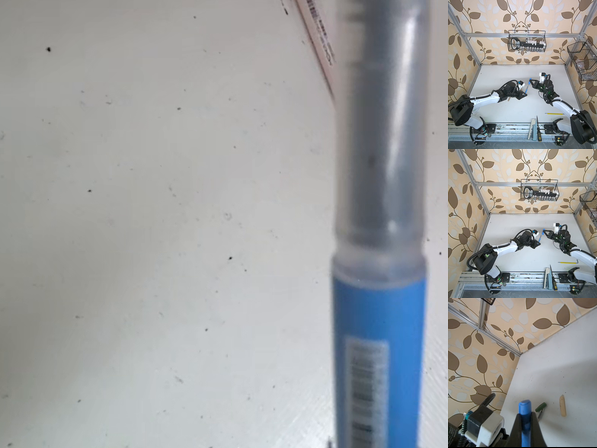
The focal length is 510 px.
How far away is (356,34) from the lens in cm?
5.0

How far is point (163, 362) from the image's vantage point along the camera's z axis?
21.0 centimetres

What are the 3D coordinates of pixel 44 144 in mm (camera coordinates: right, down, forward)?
(-62, -28, 218)

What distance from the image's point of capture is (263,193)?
0.240 m

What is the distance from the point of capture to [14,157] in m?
0.214

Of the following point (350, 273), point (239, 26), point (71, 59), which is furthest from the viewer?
point (239, 26)

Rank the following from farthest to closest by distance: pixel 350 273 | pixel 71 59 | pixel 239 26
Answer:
pixel 239 26 → pixel 71 59 → pixel 350 273

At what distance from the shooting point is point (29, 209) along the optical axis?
0.692 ft

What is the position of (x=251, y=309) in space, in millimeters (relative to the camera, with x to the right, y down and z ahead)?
(14, 34, 225)

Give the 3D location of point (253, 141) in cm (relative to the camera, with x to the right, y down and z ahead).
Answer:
(1.6, -3.6, 24.5)

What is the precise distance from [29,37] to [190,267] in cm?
10.4

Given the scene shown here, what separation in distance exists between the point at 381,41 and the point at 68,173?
0.600ft

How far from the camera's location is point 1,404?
0.636 feet

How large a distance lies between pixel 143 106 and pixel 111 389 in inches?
4.14

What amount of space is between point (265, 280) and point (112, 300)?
0.060 metres

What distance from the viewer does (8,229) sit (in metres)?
0.207

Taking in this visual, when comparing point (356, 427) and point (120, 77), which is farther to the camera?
point (120, 77)

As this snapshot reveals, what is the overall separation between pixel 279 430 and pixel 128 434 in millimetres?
57

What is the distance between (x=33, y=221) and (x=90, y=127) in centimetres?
4.0

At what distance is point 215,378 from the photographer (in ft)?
0.701

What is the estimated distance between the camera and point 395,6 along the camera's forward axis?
4.7 centimetres

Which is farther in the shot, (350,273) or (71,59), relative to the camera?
(71,59)

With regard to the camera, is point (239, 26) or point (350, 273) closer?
point (350, 273)
